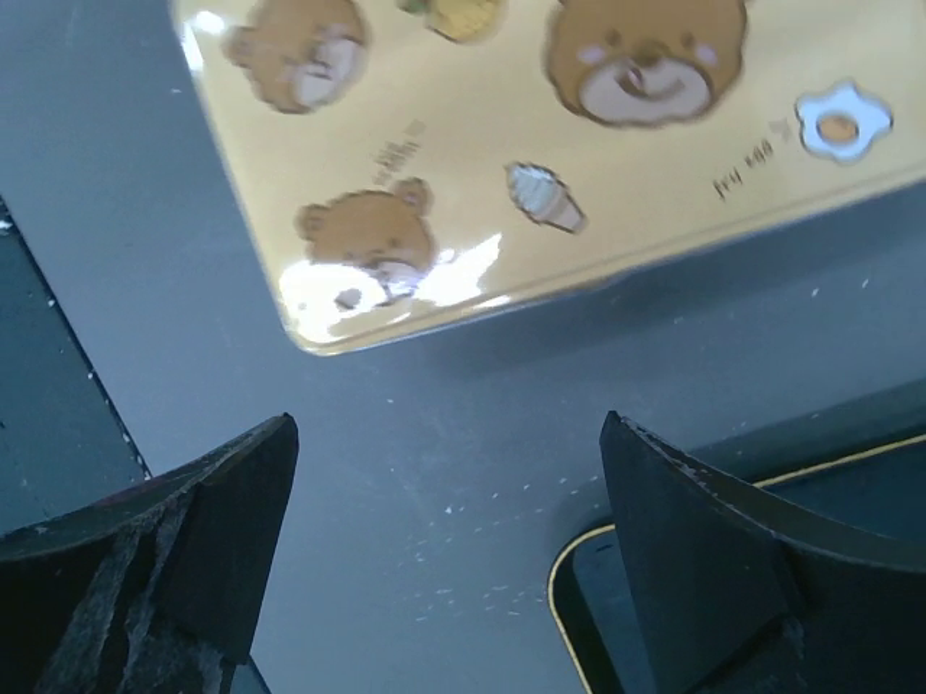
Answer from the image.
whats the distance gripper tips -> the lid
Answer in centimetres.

About 7.4 centimeters.

